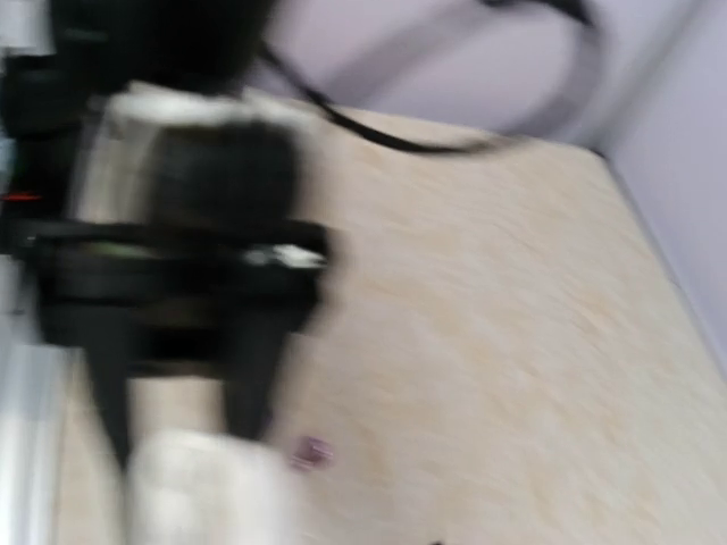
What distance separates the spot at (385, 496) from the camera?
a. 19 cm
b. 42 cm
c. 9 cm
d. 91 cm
b

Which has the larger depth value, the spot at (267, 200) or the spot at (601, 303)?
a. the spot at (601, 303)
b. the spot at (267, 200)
a

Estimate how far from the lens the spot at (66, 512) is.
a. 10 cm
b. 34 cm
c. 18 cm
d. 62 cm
b

